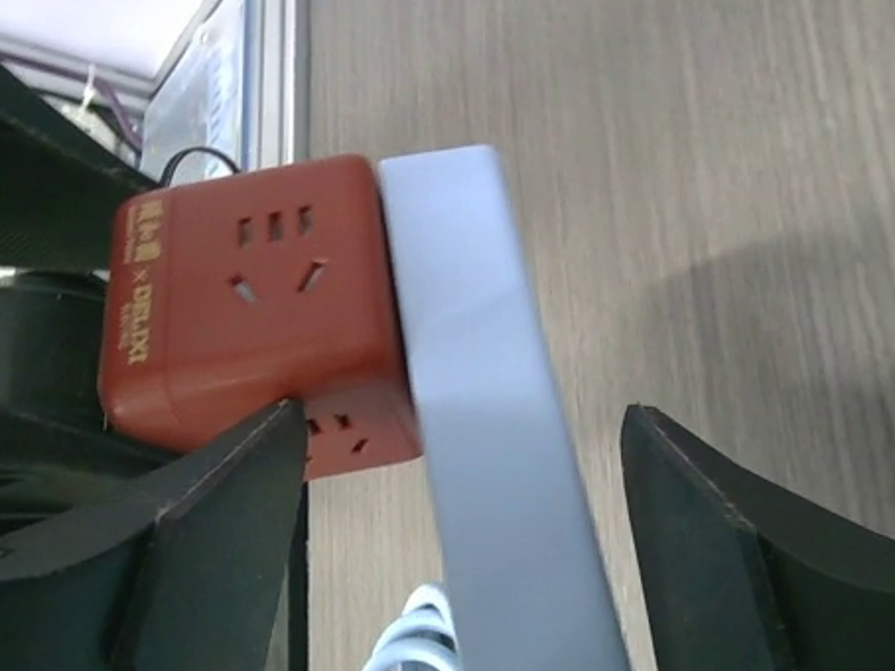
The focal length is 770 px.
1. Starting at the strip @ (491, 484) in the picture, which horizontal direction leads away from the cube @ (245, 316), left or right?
right
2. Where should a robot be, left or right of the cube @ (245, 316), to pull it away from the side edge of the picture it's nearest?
right
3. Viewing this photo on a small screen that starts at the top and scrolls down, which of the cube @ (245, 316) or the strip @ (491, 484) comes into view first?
the cube
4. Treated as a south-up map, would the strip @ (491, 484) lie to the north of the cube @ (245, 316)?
yes
